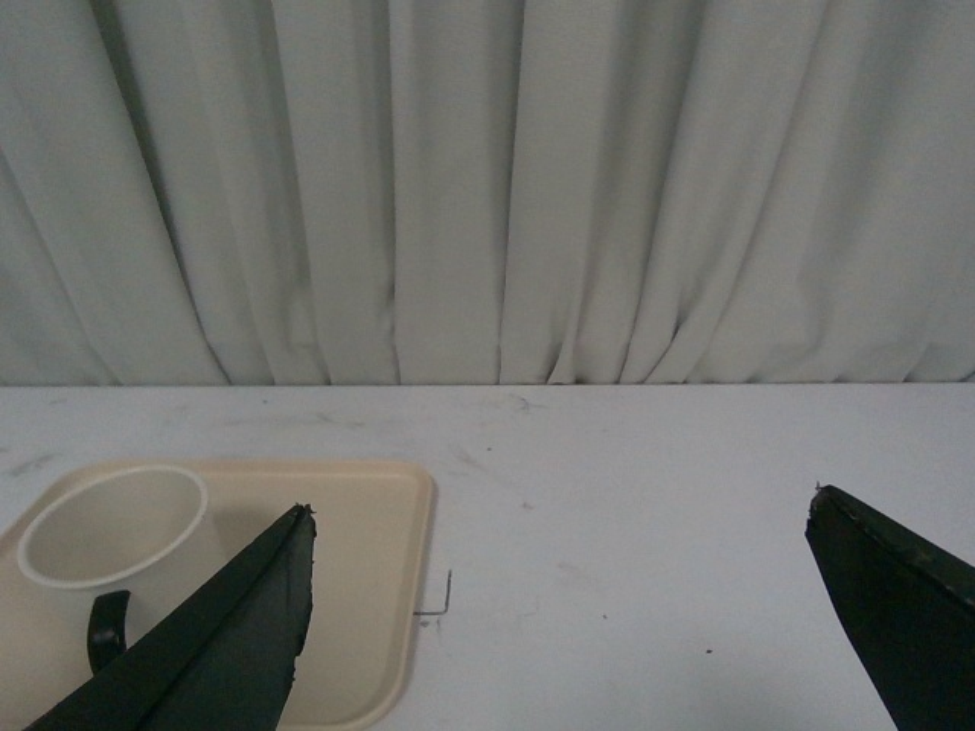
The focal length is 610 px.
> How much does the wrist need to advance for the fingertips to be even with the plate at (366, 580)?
21.1 centimeters forward.
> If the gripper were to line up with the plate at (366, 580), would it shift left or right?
Should be left.
